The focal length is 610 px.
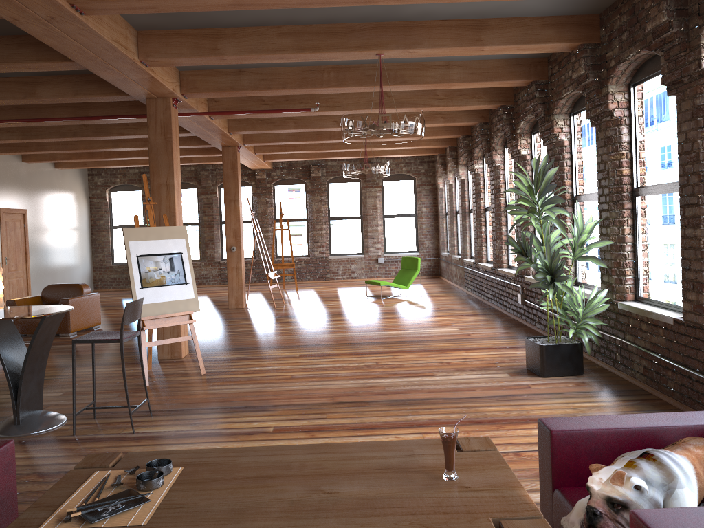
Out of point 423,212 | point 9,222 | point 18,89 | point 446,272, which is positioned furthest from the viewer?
point 423,212

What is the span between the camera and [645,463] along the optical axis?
7.12ft

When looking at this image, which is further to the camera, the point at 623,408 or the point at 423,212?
the point at 423,212

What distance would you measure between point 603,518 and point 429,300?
958 centimetres

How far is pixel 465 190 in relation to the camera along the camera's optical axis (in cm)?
1298

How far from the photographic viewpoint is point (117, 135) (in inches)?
396

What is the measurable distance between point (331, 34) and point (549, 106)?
9.73 feet

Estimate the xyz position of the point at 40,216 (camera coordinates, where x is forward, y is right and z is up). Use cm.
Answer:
(1369, -699, 44)

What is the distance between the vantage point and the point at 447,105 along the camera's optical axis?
8.65 m

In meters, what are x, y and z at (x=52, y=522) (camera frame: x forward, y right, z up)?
(2.01, -0.99, -0.95)

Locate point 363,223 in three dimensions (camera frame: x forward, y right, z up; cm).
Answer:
(1652, 31, 33)

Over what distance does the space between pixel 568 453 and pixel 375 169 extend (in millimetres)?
7547

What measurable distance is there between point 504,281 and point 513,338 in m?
2.12

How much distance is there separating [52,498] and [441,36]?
4.90 metres

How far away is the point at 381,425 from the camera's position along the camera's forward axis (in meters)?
4.52

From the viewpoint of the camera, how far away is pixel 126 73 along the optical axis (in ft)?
19.8

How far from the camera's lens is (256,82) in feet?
23.5

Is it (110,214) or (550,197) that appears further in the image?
(110,214)

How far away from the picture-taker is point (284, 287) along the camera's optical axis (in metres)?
14.9

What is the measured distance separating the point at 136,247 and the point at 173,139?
5.14 feet

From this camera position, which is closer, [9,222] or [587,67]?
[587,67]

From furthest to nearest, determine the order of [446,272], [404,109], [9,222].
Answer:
[446,272], [9,222], [404,109]

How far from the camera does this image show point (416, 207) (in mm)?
16593
